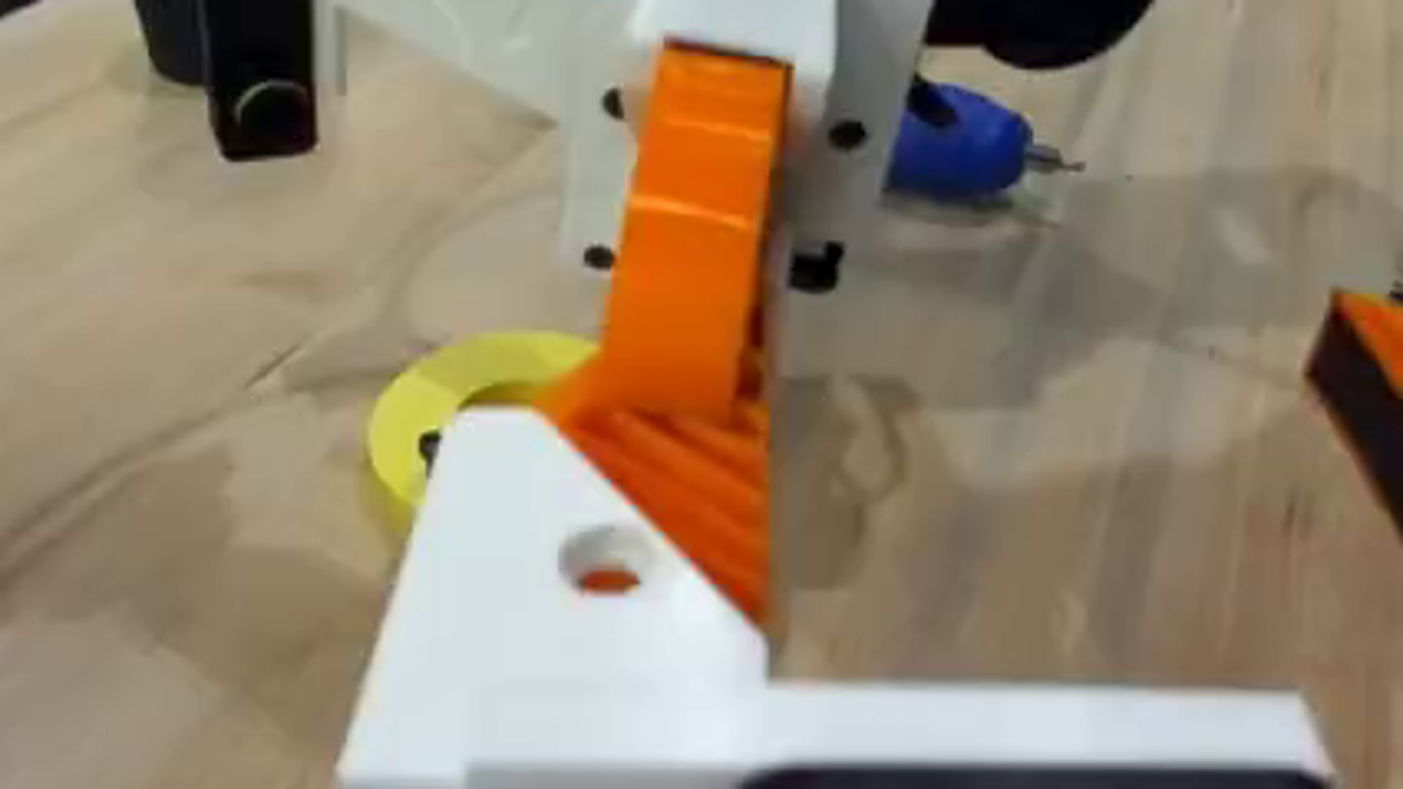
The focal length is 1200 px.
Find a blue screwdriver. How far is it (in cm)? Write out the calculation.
Pixel: (972, 153)
Edge pixels: (979, 198), (998, 105)
Size in pixels = √((998 - 979)² + (198 - 105)²) = 95 px
Actual size ≈ 4.0 cm
Depth = focal length × actual size / size in pixels = 1200 × 4.0 / 95 = 50.5 cm
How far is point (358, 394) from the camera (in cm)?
41.9
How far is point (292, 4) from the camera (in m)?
0.303
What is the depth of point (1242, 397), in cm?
43.2
